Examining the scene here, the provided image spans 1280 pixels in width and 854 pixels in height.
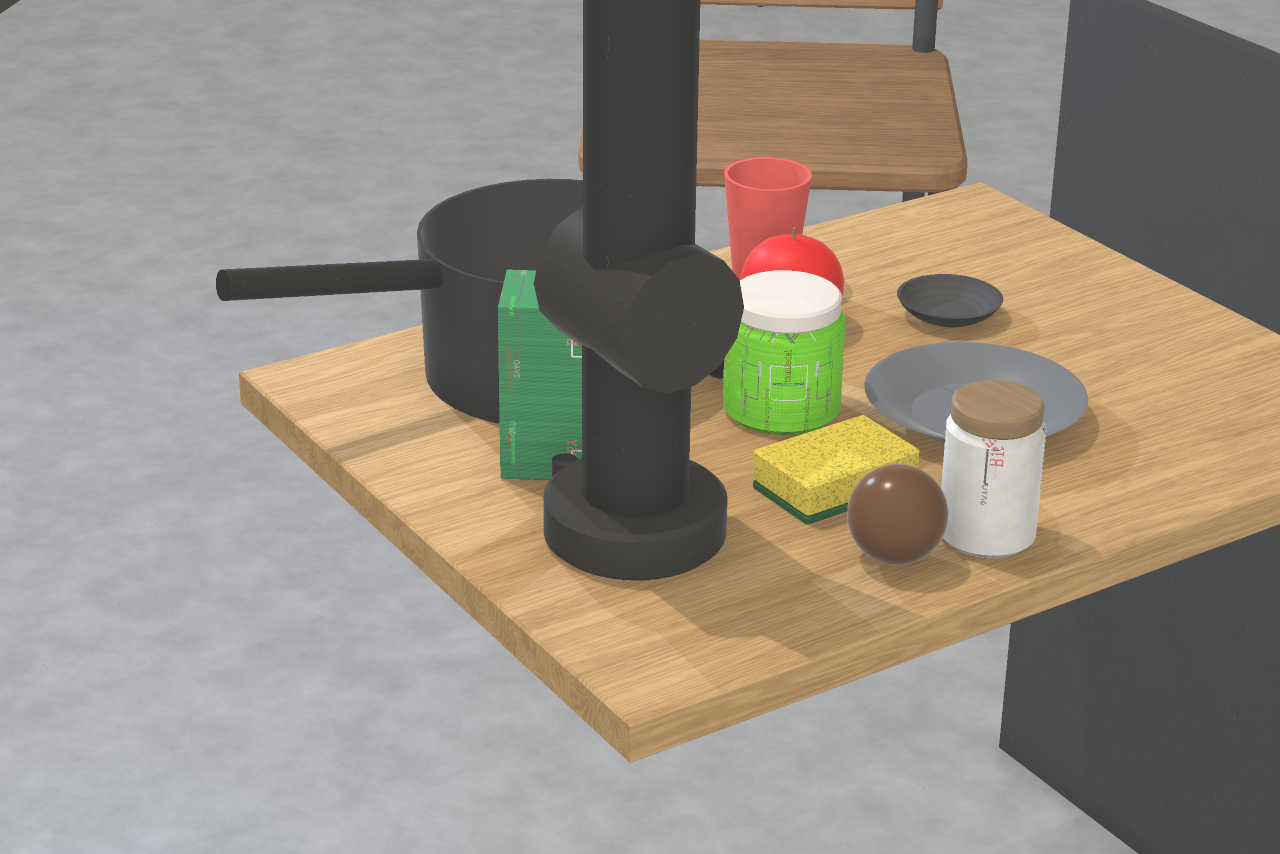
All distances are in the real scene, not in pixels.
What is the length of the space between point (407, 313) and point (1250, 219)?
1641 mm

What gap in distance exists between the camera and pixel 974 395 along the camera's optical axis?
1663mm

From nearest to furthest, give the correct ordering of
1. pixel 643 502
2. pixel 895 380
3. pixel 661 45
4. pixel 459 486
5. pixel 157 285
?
pixel 661 45, pixel 643 502, pixel 459 486, pixel 895 380, pixel 157 285

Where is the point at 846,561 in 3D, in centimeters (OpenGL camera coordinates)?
(13.7, -8.9, -167.9)

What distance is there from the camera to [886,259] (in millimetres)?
2113

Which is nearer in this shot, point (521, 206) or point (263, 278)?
point (263, 278)

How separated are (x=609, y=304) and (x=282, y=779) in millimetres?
1139

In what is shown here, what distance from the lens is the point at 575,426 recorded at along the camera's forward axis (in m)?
1.750

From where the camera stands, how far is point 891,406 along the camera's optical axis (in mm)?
1849

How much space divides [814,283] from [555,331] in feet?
0.733

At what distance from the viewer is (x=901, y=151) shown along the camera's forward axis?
2.861m

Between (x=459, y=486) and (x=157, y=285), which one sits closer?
(x=459, y=486)

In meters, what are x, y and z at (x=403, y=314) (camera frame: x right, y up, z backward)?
(-0.331, 0.157, -3.535)

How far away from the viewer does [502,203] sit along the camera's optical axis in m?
1.955

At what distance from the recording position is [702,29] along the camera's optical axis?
461.8cm

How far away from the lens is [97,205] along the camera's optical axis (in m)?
3.863

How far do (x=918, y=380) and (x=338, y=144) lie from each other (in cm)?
234.7
